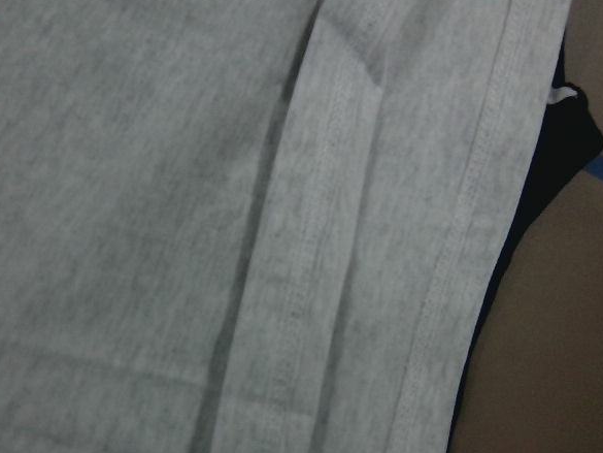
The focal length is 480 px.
1. Quick one: depth of the stitched grey hems at (126, 182)? Tell me briefly.
I'd say 144 millimeters.
2. Quick one: depth of the spot at pixel (64, 215)? Tell me briefly.
I'd say 139 millimeters.
3. Quick one: depth of the spot at pixel (308, 174)? Tell me briefly.
I'd say 155 millimeters.
